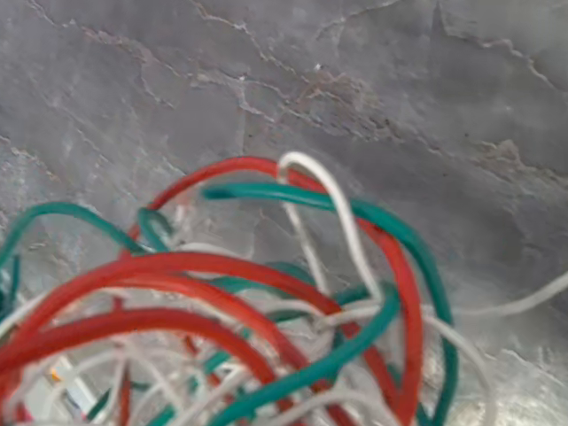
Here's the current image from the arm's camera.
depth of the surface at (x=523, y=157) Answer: Close to 16.2 centimetres.
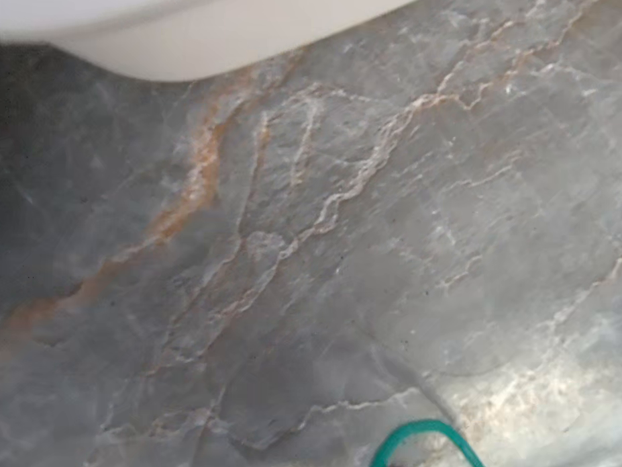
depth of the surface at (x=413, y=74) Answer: Close to 12.2 centimetres.
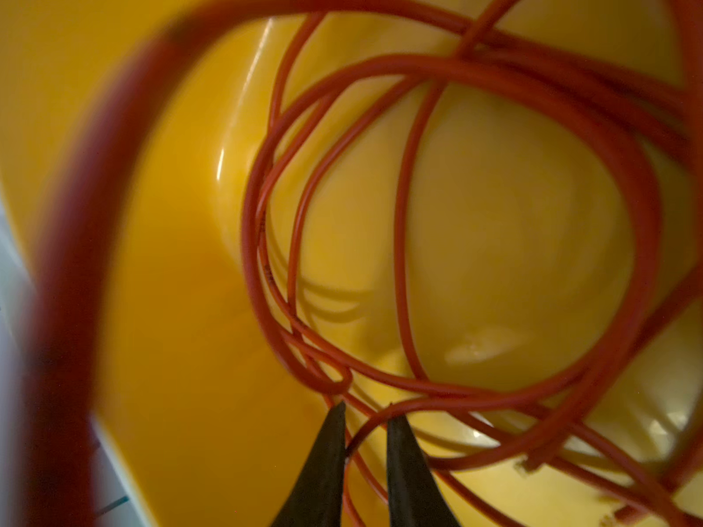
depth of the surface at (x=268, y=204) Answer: Close to 11.1 centimetres.
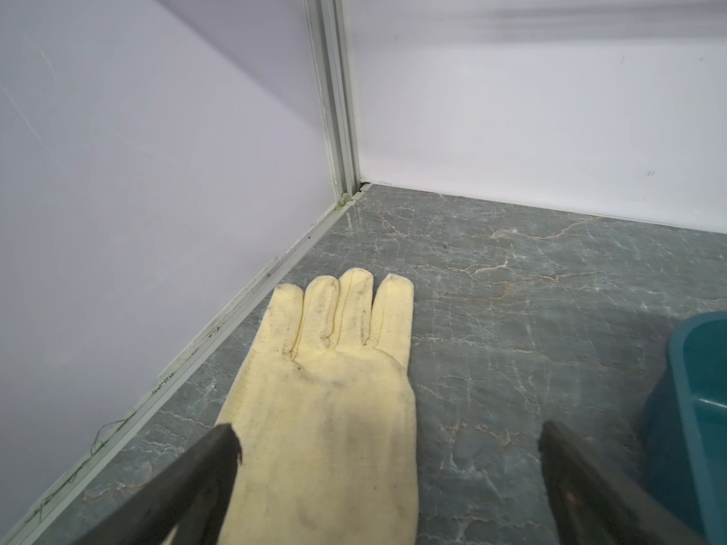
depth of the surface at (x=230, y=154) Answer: Close to 32.7 centimetres.
